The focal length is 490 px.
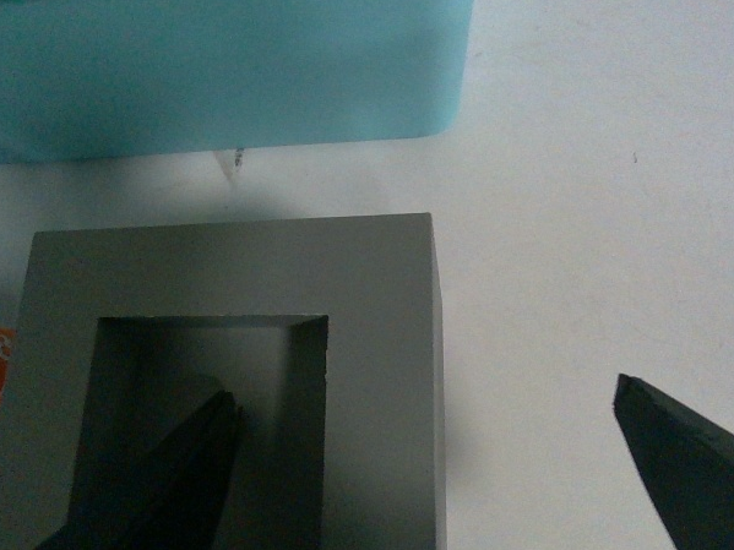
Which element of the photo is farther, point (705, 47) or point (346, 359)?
point (705, 47)

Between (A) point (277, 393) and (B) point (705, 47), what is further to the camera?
(B) point (705, 47)

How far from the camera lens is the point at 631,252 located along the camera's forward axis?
16.8cm

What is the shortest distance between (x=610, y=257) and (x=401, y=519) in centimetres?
12.6

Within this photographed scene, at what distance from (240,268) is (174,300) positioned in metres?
0.015

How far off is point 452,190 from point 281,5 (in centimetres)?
9.0

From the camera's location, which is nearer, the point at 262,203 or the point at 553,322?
the point at 553,322

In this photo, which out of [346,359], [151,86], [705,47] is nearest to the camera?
[346,359]

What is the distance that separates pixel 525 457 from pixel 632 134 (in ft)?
0.401

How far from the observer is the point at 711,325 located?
0.157 metres

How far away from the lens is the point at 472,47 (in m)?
0.201

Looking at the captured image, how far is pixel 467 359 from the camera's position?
16.7 cm

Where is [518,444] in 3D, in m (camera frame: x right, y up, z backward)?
(0.049, -0.055, -0.157)

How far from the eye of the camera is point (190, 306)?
0.328 feet

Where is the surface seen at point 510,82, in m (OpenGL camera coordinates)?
(0.056, 0.076, -0.193)

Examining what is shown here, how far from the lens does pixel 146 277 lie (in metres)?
0.103

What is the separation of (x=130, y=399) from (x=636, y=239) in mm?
164

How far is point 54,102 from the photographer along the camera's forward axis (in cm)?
17.0

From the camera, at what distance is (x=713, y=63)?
181 millimetres

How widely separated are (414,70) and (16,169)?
7.61 inches

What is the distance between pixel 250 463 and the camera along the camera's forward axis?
0.333ft

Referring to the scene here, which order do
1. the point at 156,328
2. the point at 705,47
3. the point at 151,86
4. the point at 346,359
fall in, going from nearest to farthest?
the point at 346,359
the point at 156,328
the point at 151,86
the point at 705,47

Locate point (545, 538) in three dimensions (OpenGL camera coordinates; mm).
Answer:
(55, -81, -148)
